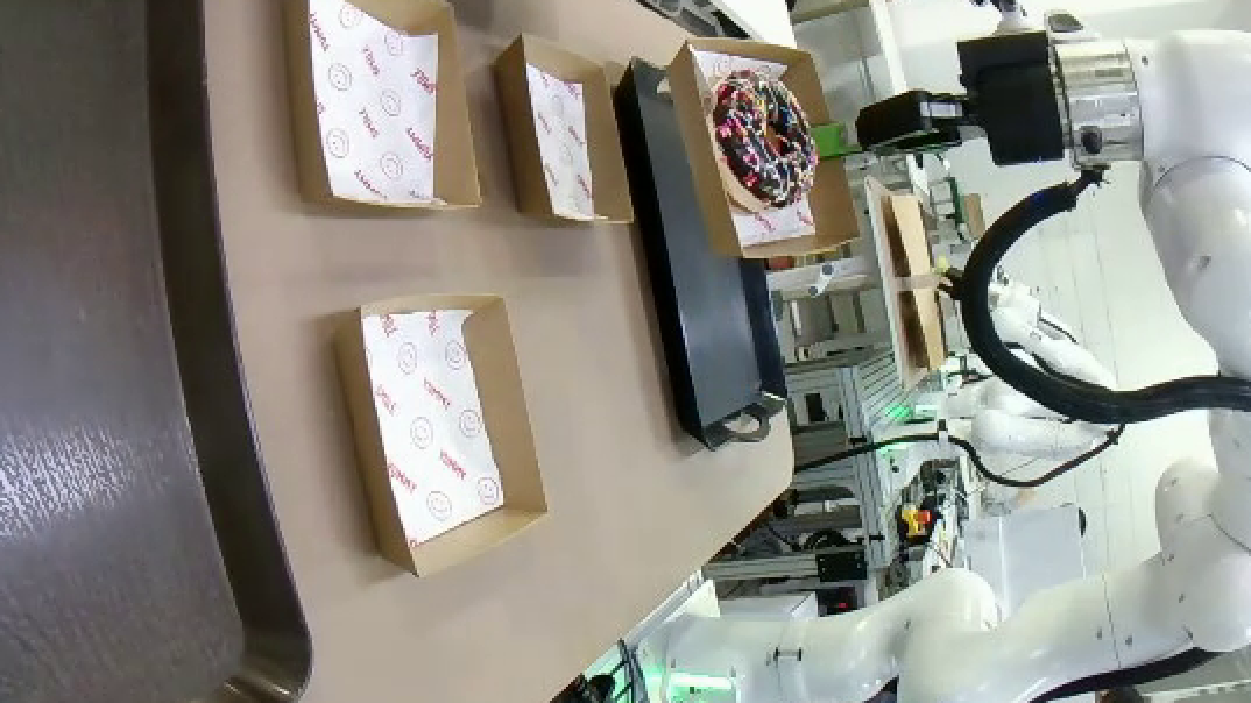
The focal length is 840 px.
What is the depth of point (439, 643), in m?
0.460
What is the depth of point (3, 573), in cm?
22.5
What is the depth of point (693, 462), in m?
0.817
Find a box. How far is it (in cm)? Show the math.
Pixel: (485, 331)
Opposite edges: (414, 297), (468, 557)
Size in the image = √((468 - 414)² + (557 - 297)²) = 266 px
True size ≈ 15.6 cm
Depth = focal length · true size / size in the image = 840 · 15.6 / 266 = 49.3 cm
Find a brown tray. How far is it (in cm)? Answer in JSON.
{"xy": [145, 634], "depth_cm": 28.3}
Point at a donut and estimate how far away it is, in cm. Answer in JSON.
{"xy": [760, 126], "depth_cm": 49.5}
